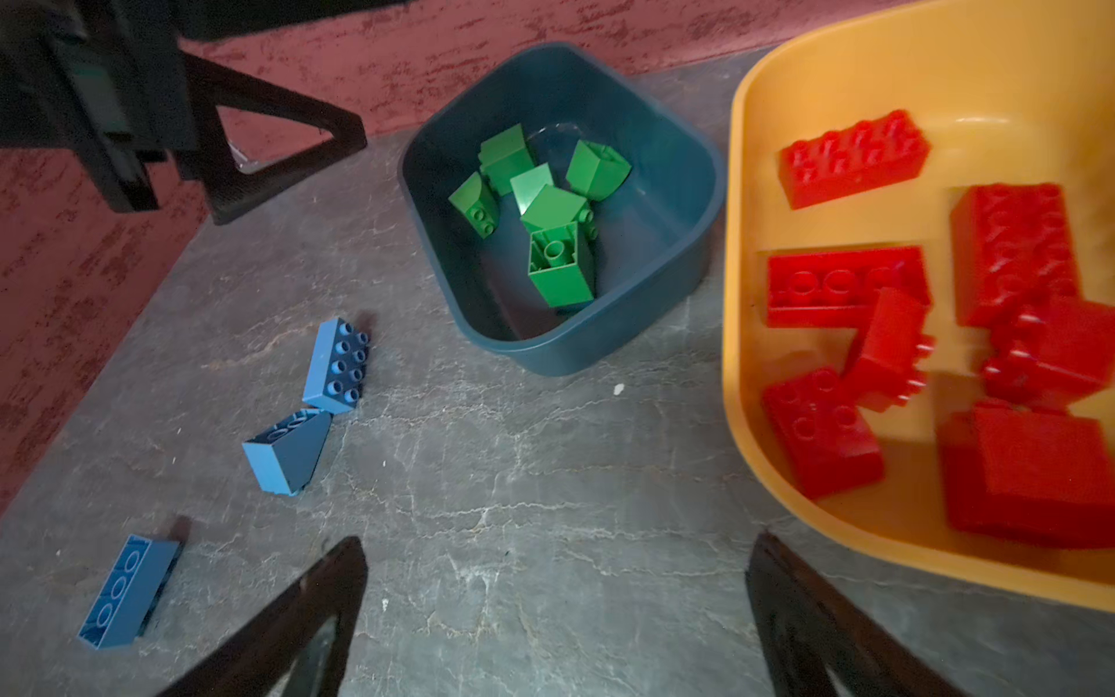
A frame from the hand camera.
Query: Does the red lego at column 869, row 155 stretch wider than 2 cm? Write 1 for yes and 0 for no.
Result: 1
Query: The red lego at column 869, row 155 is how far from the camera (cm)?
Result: 21.4
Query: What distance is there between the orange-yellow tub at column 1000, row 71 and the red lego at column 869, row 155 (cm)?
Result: 6.7
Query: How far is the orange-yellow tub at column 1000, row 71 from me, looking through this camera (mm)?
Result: 200
